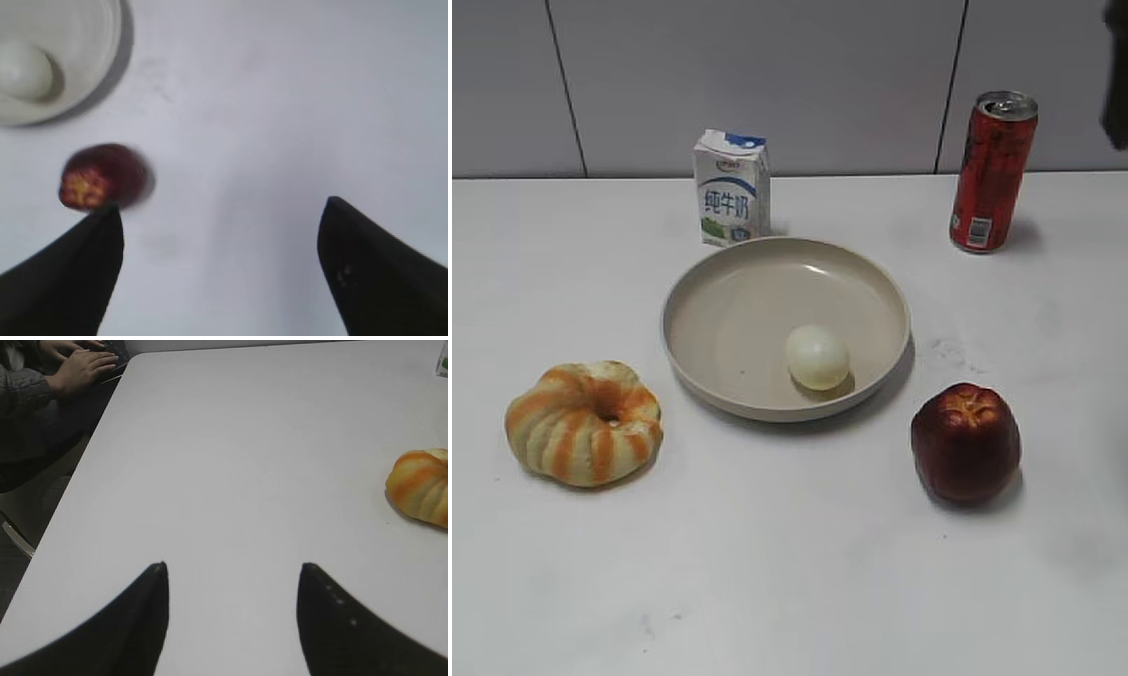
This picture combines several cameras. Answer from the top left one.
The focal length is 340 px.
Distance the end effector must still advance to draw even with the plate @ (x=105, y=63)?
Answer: About 25.2 cm.
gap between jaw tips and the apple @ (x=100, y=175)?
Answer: Close to 19.9 cm.
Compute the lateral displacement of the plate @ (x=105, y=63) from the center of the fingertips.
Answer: It's 11.0 cm left.
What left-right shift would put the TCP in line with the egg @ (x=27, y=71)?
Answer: Something like 18.2 cm left.
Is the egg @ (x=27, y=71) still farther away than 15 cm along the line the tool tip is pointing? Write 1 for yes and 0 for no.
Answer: 1
